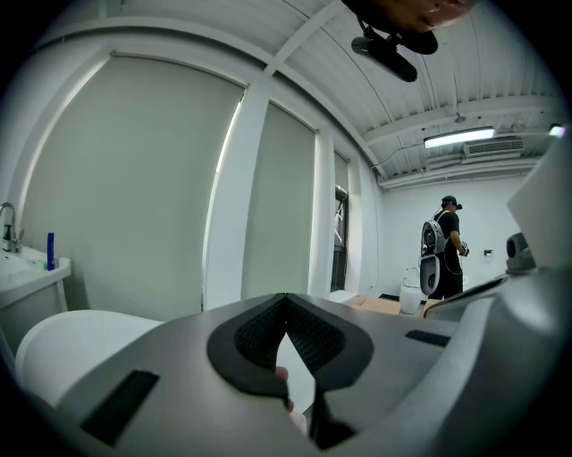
(1) whether pixel column 273, row 254 is farther from the viewer than pixel column 227, row 203
Solution: yes
(2) Give the depth of pixel column 317, row 220 relative to the camera. Use a full sentence.
Solution: The z-distance from the camera to pixel column 317, row 220 is 138.6 cm.
(3) Is pixel column 312, row 232 at a shallower depth than pixel column 200, row 139?
Solution: no
(4) Pixel column 181, row 191: more than 150 cm from the lens or not?
Solution: no
(5) How far does pixel column 274, row 109 lie from the point of view of this shot? Use a full sentence.
Solution: The depth at pixel column 274, row 109 is 119.2 cm.
